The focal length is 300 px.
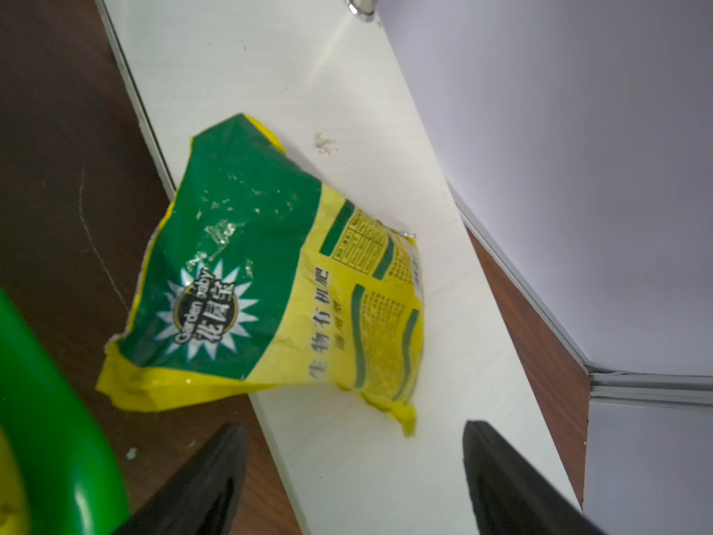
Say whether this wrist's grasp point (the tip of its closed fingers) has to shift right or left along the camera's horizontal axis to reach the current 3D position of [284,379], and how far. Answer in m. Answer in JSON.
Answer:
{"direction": "left", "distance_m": 0.022}

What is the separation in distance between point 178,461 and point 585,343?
520 mm

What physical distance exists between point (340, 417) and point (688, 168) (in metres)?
0.34

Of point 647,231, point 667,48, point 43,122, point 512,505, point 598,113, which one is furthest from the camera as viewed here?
point 647,231

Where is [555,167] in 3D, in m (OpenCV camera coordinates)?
(0.199, -0.093, 0.314)

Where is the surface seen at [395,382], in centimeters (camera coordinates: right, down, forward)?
(1.9, 5.3, 15.0)

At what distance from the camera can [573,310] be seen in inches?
16.63

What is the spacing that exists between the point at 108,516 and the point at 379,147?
9.07 inches

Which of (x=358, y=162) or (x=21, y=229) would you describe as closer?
(x=21, y=229)

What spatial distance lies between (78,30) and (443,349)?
1.012 ft

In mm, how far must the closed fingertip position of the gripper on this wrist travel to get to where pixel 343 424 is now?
66

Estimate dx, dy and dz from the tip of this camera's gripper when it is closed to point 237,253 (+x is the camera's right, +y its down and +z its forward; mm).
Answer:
(-41, -56, 18)

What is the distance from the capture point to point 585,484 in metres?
0.42

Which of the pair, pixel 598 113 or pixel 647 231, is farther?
pixel 647 231

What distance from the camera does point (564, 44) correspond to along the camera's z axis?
251 millimetres

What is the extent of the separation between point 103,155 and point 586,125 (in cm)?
37.6

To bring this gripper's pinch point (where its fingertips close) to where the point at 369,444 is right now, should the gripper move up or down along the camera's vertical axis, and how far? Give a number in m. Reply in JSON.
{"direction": "down", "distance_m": 0.038}

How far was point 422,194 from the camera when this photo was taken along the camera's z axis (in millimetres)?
244

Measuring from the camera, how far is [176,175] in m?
0.14

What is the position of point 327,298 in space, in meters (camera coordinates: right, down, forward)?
(-0.013, 0.013, 0.129)

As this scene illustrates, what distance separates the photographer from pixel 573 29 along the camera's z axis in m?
0.24

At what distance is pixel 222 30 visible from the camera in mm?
178

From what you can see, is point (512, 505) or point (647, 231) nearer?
point (512, 505)

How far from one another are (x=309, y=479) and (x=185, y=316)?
0.09 m

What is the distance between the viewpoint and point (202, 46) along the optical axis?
0.17 metres

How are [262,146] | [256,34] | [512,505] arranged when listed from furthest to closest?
[256,34]
[262,146]
[512,505]

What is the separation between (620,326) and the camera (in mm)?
407
